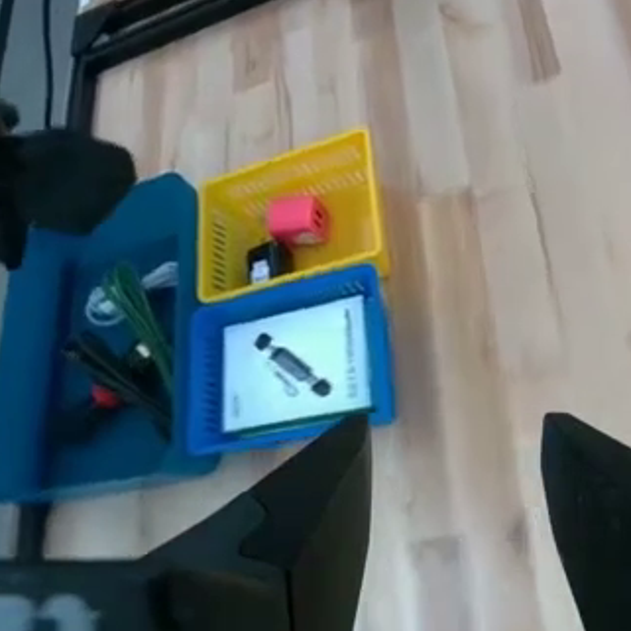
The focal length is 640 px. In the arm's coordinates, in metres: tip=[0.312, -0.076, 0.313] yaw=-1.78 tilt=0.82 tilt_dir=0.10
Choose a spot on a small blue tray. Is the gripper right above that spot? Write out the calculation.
Small blue tray: pixel (352, 280)
Going straight down, the gripper lands at: (592, 569)
Error right in the picture ≈ -0.140 m
Error up in the picture ≈ 0.197 m
Picture right, in the arm's axes = (cos(yaw), sin(yaw)) = (cos(-1.78), sin(-1.78)) = (-0.208, -0.978)
Picture up, in the arm's axes = (-sin(yaw), cos(yaw)) = (0.978, -0.208)
Move = error right × picture right + error up × picture up = -0.140 × (-0.208, -0.978) + 0.197 × (0.978, -0.208) = (0.222, 0.096) m
Goal = tip + move = (0.312, -0.076) + (0.222, 0.096) = (0.534, 0.020) m
Distance to move = √(0.222² + 0.096²) = 0.242 m
Lined up (within 0.02 m)? 0.242 ≥ 0.02, so no
